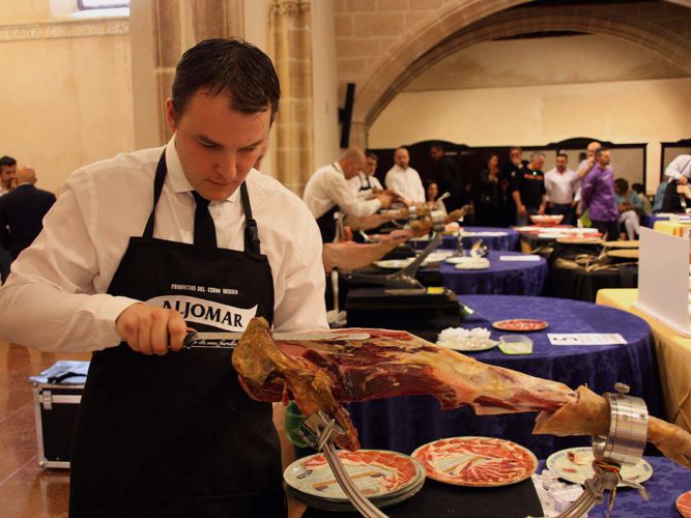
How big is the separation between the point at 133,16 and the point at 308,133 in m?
4.61

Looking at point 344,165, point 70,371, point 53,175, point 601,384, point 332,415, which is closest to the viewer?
point 332,415

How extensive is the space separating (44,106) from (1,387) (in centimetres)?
498

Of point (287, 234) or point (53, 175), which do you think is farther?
point (53, 175)

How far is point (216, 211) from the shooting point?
1703mm

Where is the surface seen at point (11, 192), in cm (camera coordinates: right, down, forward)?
(-296, -59, 722)

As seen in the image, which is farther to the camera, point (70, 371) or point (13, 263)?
point (70, 371)

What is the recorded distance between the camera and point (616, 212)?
1044 cm

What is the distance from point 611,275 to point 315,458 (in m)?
4.29

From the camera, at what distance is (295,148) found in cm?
916

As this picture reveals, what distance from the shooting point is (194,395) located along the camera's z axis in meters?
1.62

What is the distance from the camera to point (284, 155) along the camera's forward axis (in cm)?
905

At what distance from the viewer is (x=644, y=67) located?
57.0ft

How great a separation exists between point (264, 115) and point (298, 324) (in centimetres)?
47

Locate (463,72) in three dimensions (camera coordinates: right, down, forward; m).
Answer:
(2.58, -4.09, 17.78)

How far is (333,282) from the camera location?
5.33 metres

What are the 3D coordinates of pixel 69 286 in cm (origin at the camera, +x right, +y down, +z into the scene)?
(-53, 5, 158)

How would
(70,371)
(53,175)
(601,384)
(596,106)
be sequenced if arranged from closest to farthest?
1. (601,384)
2. (70,371)
3. (53,175)
4. (596,106)

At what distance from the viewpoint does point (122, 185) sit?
166 centimetres

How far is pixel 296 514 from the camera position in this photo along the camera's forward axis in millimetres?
3426

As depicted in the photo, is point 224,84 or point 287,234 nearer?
point 224,84

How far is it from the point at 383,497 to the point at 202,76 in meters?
0.87

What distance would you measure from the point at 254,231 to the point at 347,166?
17.0ft
